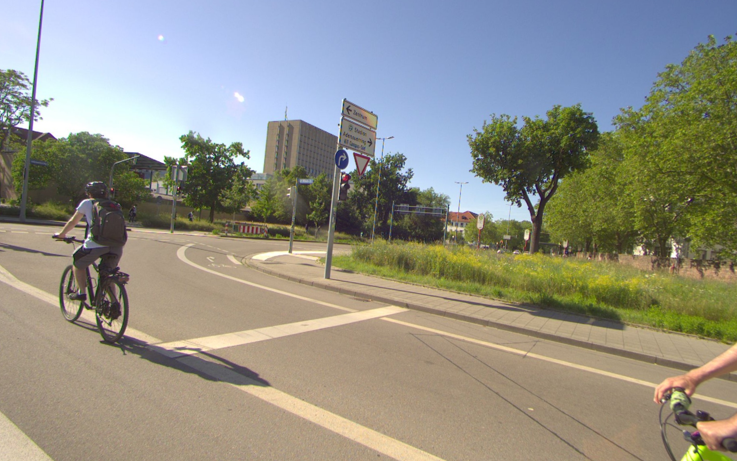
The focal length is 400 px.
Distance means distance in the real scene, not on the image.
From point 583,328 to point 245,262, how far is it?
11.4 m

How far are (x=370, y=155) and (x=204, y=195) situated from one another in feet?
138

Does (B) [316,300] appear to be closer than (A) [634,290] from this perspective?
Yes

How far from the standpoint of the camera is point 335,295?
33.5ft

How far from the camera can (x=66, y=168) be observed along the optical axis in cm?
3726

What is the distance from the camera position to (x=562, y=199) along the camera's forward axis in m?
53.5

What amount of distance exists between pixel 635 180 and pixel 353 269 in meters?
28.7

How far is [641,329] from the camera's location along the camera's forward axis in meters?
9.37

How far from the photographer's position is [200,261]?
45.4 feet

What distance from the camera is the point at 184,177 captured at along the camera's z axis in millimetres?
27608

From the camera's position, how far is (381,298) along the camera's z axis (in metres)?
9.99

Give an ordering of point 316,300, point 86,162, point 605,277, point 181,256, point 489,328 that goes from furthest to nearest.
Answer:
point 86,162 > point 181,256 > point 605,277 > point 316,300 > point 489,328

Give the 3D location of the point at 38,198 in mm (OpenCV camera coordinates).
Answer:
(-37763, -3563, 46106)

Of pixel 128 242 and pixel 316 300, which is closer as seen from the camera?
pixel 128 242

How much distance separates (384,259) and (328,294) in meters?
5.57

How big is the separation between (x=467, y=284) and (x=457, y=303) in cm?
250

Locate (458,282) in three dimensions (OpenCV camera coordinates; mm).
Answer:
(2999, 1665, 13228)

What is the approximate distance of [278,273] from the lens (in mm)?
12383

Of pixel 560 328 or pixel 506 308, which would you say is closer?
pixel 560 328

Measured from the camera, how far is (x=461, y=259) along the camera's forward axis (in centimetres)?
1419

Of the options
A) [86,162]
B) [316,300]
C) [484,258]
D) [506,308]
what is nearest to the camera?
[316,300]

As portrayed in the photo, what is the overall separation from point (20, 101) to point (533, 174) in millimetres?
63691

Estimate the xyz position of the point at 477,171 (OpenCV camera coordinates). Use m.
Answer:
(7.29, -3.75, 26.64)
